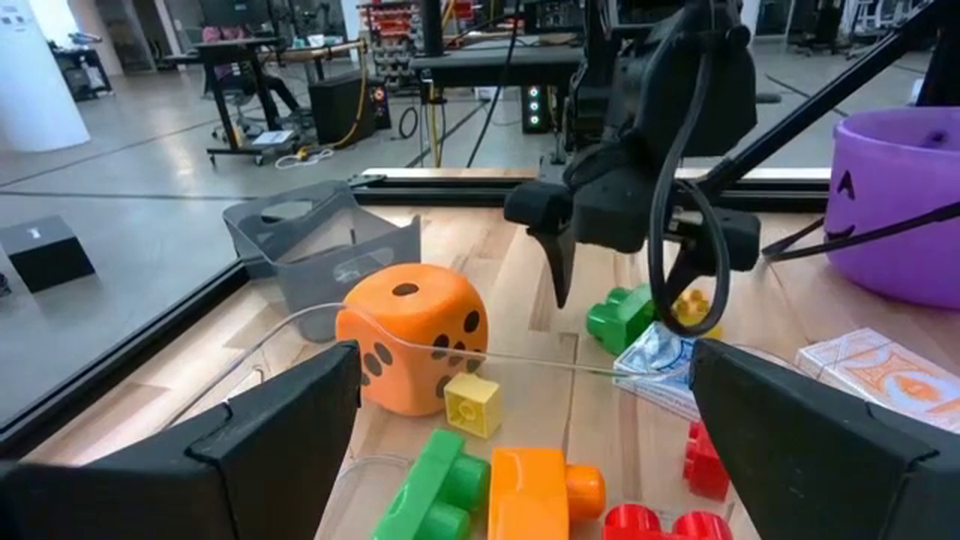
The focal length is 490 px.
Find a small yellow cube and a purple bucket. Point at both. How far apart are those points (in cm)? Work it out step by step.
Small yellow cube: pixel (468, 404), depth ~ 30.8 cm
Purple bucket: pixel (900, 203), depth ~ 36.7 cm
Gap across the image ~ 35.5 cm
Depth gap = 36.7 - 30.8 = 5.9 cm
Straight-line distance = sqrt(gap across the image**2 + depth gap**2) = sqrt(35.5**2 + 5.9**2) = 36.0 cm
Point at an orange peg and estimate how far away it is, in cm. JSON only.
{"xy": [528, 488], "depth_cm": 23.7}
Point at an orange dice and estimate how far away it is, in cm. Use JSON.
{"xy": [408, 333], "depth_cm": 30.3}
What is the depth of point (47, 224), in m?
2.734
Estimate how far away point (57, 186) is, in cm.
386.4
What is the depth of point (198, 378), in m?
0.391
